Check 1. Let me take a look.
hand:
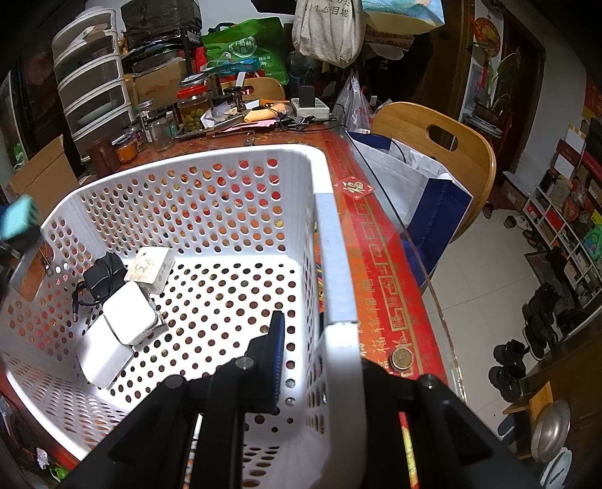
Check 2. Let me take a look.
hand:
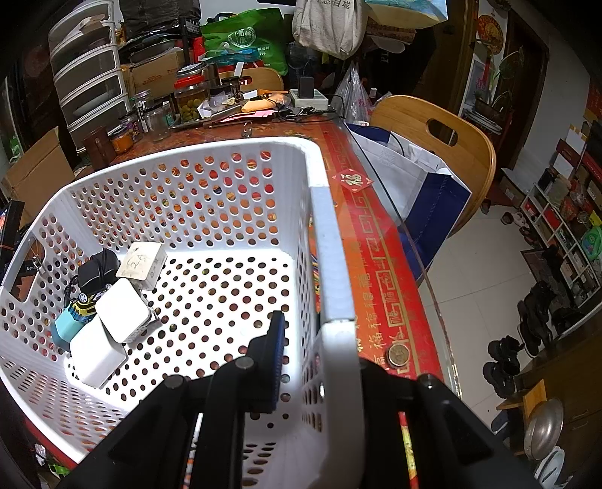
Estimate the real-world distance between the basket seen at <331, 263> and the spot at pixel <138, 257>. 21.6 centimeters
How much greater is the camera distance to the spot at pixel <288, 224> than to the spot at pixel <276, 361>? 12.9 centimeters
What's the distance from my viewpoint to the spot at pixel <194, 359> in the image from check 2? 16.7 centimeters
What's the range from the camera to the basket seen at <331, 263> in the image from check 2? 9.0 centimeters
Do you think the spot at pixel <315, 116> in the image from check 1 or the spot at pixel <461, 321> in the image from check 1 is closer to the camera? the spot at pixel <315, 116> in the image from check 1
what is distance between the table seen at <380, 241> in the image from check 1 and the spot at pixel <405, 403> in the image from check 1 23.3 centimeters
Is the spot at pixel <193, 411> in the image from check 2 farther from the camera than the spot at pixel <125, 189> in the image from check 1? no
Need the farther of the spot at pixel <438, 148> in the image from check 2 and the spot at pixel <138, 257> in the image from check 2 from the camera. the spot at pixel <438, 148> in the image from check 2
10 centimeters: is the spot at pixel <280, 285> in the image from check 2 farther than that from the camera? yes
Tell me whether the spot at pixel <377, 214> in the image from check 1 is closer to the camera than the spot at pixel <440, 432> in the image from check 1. no
